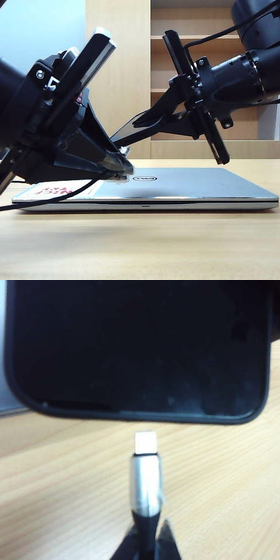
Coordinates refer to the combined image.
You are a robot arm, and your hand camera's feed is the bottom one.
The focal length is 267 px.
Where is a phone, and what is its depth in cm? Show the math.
Location: (136, 345)
Edges: (5, 346), (269, 353)
Apparent size = √((269 − 5)² + (353 − 346)²) = 264 px
True size ≈ 7.7 cm
Depth = focal length × true size ÷ apparent size = 267 × 7.7 ÷ 264 = 7.8 cm
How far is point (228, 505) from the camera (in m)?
0.233
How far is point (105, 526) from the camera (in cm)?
15.6
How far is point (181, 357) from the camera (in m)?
0.080
